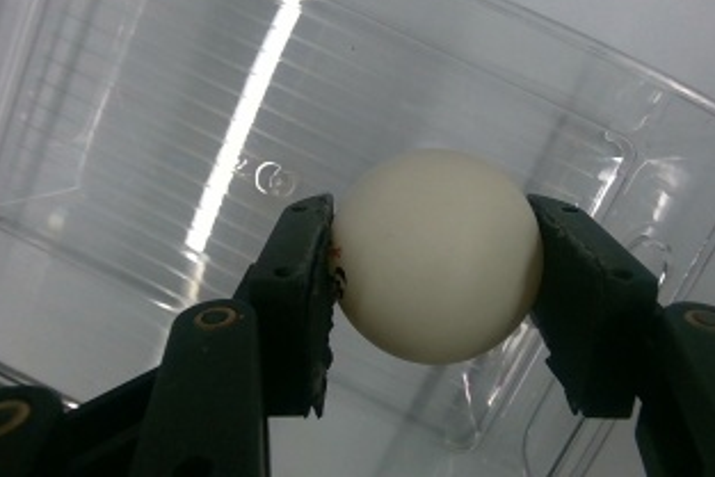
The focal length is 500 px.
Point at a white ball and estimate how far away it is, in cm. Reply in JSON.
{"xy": [437, 254], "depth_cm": 7.3}
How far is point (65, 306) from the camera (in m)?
0.236
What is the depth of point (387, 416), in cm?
22.4
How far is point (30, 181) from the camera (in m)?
0.228
